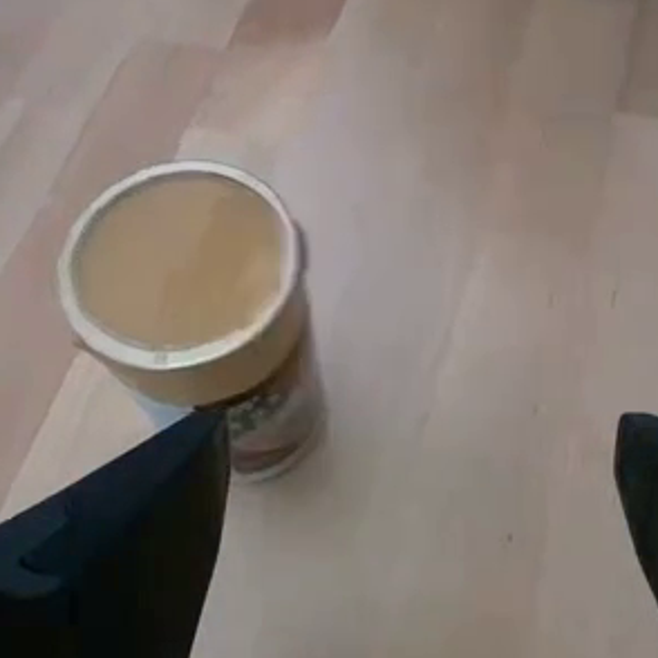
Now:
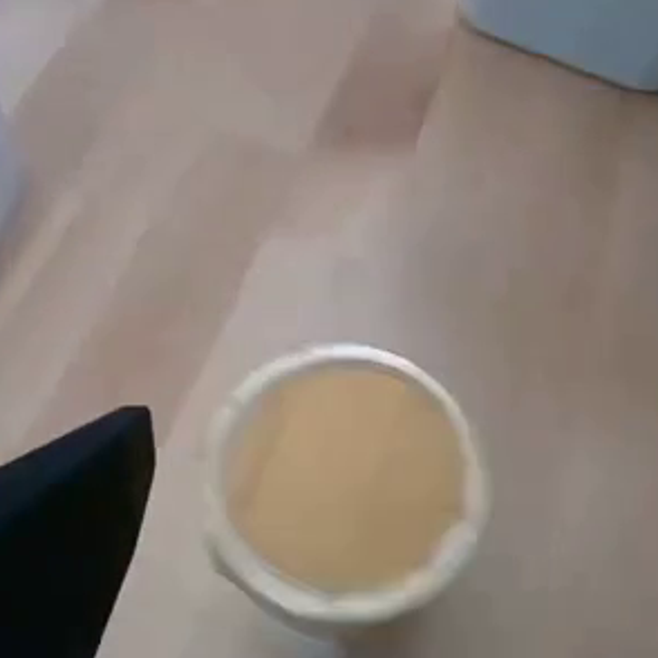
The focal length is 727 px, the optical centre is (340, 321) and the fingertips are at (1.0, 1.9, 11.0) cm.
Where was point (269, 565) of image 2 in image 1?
[107, 329]
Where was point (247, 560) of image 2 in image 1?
[92, 329]
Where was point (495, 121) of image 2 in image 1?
[411, 5]
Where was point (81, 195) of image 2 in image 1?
[21, 103]
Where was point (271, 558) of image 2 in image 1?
[115, 328]
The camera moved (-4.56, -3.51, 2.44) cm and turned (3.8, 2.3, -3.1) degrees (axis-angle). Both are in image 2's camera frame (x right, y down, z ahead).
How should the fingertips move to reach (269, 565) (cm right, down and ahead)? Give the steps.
Same point in image 1: (107, 329)
Lens distortion: small
Without the rotation = (107, 329) rotated by (-3.8, -2.3, 3.1) degrees = (72, 364)
Parallax in y = 364 - 565 = -201 px
Pixels from centre = 364 - 321 = 43 px
Depth = (focal length * move down - pixels from centre * move ahead) / parallax = (727 * (-3.51) - 43 * 2.44) / (-201) = (-2551.77 - 104.92) / (-201) = -2656.69 / (-201) = 13.2 cm
Right of the camera = (x - centre x) * depth / focal length = (269 - 340) * 13.2 / 727 = -1.3 cm
Down from the camera = (y - centre y) * depth / focal length = (565 - 321) * 13.2 / 727 = 4.4 cm
Offset = (right, down, depth) - fingertips = (-1.3, 4.4, 13.2) - (1.0, 1.9, 11.0) = (-2.3, 2.5, 2.2) cm
Would closing now pinch that exact spot? no
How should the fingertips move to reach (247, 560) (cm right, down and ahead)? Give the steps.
Same point in image 1: (92, 329)
Lens distortion: small
Without the rotation = (92, 329) rotated by (-3.8, -2.3, 3.1) degrees = (57, 363)
Parallax in y = 363 - 560 = -197 px
Pixels from centre = 363 - 321 = 42 px
Depth = (focal length * move down - pixels from centre * move ahead) / parallax = (727 * (-3.51) - 42 * 2.44) / (-197) = (-2551.77 - 102.48) / (-197) = -2654.25 / (-197) = 13.5 cm
Right of the camera = (x - centre x) * depth / focal length = (247 - 340) * 13.5 / 727 = -1.7 cm
Down from the camera = (y - centre y) * depth / focal length = (560 - 321) * 13.5 / 727 = 4.4 cm
Offset = (right, down, depth) - fingertips = (-1.7, 4.4, 13.5) - (1.0, 1.9, 11.0) = (-2.7, 2.5, 2.5) cm
Would closing now pinch that exact spot? no
